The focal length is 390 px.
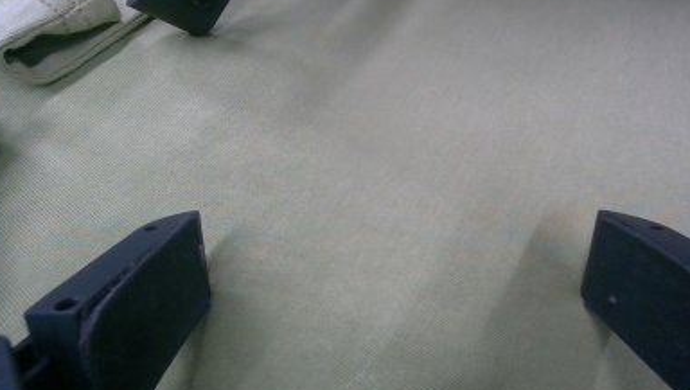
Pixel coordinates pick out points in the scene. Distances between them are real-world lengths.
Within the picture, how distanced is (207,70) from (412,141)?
2.90 inches

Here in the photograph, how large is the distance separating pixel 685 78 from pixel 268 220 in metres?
0.148

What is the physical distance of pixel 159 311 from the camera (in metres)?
0.068

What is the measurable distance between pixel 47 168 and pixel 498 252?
13.2 centimetres

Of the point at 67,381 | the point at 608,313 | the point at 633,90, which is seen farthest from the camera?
the point at 633,90

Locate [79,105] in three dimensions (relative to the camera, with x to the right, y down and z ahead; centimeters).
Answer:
(-8.6, -2.9, 12.8)

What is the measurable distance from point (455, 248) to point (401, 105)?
50 mm

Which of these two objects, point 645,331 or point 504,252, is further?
point 504,252

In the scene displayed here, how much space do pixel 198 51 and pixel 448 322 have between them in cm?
12.1

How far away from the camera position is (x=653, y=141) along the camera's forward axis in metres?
0.118

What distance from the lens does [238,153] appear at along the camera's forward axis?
118 millimetres

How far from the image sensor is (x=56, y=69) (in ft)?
0.441

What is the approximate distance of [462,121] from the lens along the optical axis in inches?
4.84

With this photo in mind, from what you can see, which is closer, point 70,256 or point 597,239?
point 597,239

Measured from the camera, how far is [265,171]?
0.115m

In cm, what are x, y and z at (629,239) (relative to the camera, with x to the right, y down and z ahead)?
(5.4, 0.9, 7.2)

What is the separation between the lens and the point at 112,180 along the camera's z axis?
0.115 m

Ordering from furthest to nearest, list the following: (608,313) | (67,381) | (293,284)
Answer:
(293,284), (608,313), (67,381)

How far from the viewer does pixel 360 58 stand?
13.6 centimetres

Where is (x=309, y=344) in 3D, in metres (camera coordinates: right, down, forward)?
(-0.008, 0.036, 0.093)

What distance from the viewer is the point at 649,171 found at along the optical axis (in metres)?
0.113

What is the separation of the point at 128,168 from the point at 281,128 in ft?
0.152
